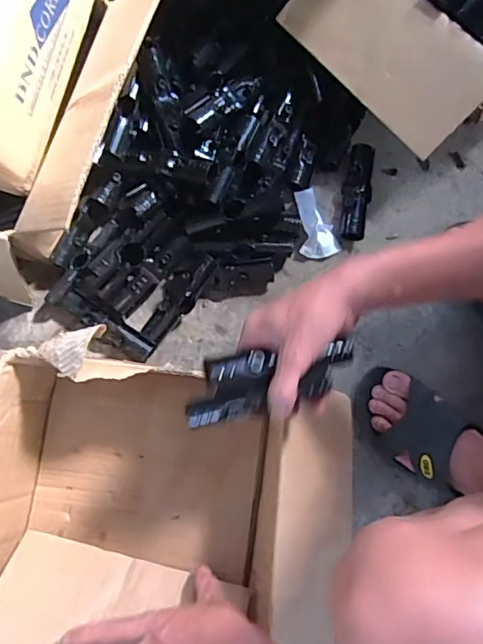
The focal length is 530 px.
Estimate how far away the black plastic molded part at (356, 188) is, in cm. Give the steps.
Edges: (360, 143), (352, 245)
Actual span ≈ 13.9 cm
Apparent span = √((360 - 352)² + (245 - 143)²) = 102 px
Depth = focal length · actual span / apparent span = 530 · 13.9 / 102 = 72.2 cm
